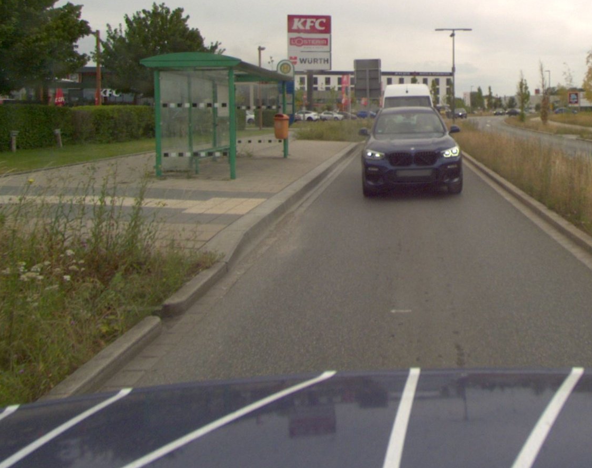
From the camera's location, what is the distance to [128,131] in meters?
21.7

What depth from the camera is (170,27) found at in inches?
905

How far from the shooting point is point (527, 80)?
138 feet

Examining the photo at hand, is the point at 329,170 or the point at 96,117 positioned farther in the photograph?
the point at 96,117

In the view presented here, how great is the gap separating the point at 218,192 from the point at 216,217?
2105mm

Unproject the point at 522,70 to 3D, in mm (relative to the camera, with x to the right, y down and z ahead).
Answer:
(22170, -15454, 41828)

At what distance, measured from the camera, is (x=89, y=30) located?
16165mm

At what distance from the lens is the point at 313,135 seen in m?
23.3

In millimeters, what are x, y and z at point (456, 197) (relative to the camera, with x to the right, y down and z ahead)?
(3035, -611, 8749)

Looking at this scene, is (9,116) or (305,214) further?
(9,116)

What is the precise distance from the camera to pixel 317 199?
9867 millimetres

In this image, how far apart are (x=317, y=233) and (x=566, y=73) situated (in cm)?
5503

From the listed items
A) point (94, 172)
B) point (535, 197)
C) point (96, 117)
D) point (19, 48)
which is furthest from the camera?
point (96, 117)

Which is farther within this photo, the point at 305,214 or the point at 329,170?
the point at 329,170

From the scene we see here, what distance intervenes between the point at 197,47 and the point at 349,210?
18.4 m

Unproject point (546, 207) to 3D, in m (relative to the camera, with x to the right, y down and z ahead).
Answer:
(3.62, -0.29, 6.44)

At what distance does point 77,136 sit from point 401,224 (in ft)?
48.4

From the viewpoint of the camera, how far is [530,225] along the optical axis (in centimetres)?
654

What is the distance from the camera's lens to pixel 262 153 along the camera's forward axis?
16.9 meters

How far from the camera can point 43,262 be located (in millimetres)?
4942

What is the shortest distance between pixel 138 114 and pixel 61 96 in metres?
46.4

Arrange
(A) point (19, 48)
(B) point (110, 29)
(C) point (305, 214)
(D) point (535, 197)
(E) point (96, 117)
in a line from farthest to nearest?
(B) point (110, 29) → (E) point (96, 117) → (A) point (19, 48) → (C) point (305, 214) → (D) point (535, 197)

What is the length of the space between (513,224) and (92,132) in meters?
16.9
